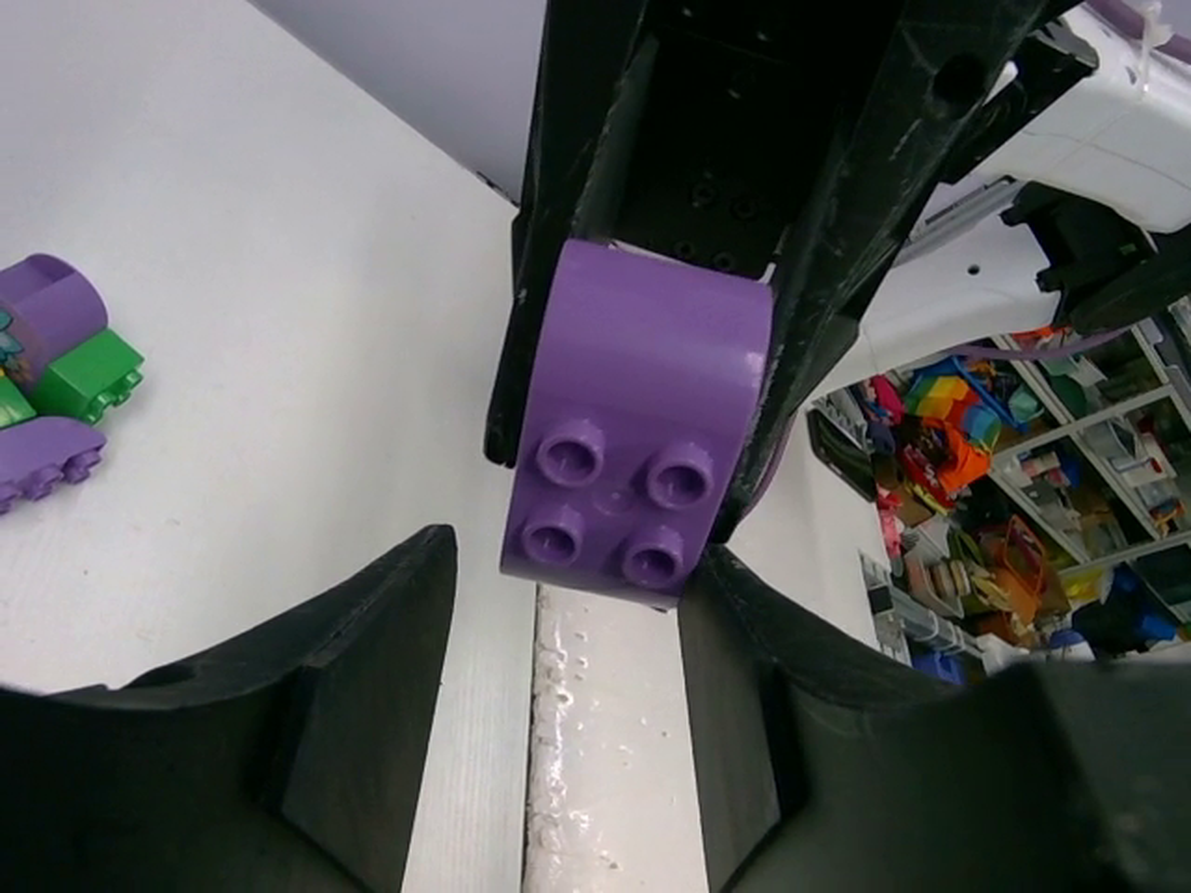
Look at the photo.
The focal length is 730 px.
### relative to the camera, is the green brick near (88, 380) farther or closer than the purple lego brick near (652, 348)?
Farther

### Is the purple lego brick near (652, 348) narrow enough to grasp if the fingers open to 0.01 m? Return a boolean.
False

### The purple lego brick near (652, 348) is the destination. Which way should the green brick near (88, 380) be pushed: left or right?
Right

